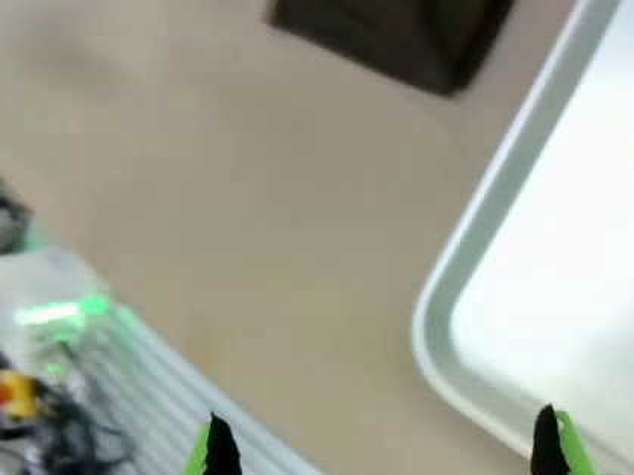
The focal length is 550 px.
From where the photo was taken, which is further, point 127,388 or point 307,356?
point 127,388

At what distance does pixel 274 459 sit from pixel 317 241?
1.050 feet

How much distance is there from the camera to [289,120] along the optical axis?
39.5 centimetres

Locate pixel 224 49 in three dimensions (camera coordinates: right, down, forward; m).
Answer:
(-0.076, -0.152, 0.427)

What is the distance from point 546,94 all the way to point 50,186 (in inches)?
20.02

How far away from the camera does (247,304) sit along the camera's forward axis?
0.418 meters

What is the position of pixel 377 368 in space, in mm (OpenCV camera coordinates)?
(40, 87, 361)

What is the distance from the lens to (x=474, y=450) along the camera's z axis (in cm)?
32.5

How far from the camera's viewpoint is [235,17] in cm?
42.1

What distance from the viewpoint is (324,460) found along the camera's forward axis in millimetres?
386

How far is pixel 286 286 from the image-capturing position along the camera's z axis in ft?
1.306

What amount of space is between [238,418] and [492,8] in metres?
0.499

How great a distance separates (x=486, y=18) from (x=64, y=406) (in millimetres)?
769

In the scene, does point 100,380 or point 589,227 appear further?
point 100,380

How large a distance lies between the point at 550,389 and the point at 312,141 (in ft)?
0.748

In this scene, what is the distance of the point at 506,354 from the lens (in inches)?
12.29

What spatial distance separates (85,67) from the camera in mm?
530

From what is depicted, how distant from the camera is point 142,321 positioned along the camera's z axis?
1.590 feet

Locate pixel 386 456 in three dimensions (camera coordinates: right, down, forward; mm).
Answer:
(46, 150, 358)

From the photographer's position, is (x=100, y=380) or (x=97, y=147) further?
(x=100, y=380)

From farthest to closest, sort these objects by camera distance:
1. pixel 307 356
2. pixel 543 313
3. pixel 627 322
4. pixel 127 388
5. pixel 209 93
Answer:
1. pixel 127 388
2. pixel 209 93
3. pixel 307 356
4. pixel 543 313
5. pixel 627 322

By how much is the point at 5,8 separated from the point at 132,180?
41.6 centimetres

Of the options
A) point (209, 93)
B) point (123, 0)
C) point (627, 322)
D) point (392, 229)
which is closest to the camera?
point (627, 322)
